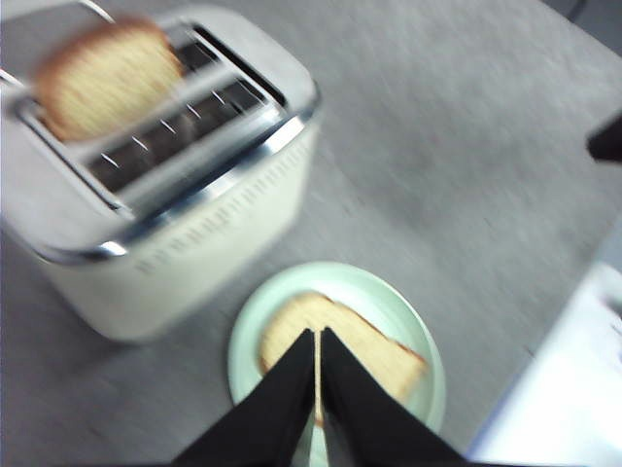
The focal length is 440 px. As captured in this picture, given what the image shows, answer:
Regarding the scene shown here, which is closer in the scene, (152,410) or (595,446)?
(152,410)

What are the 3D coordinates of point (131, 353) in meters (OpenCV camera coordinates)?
(-0.175, 0.112, 0.416)

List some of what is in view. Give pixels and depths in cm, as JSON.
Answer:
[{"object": "bread", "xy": [380, 351], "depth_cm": 45.0}]

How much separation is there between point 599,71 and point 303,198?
63.6cm

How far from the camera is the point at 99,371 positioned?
40.4cm

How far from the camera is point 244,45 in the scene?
1.233 feet

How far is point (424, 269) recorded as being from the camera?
20.50 inches

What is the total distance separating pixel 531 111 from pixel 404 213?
32.0cm

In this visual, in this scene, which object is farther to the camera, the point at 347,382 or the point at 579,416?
the point at 579,416

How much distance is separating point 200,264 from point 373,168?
0.973ft

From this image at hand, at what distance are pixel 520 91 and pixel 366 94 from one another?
0.880 ft

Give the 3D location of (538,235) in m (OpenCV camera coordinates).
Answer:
(0.288, 0.003, 0.579)

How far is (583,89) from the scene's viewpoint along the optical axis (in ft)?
2.498

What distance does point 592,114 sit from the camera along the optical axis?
28.79 inches

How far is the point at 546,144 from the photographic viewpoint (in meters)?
0.672

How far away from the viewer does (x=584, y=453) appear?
1.450 ft

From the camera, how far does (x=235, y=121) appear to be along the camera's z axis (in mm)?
336

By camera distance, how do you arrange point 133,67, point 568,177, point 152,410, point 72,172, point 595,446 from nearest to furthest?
point 72,172 → point 133,67 → point 152,410 → point 595,446 → point 568,177
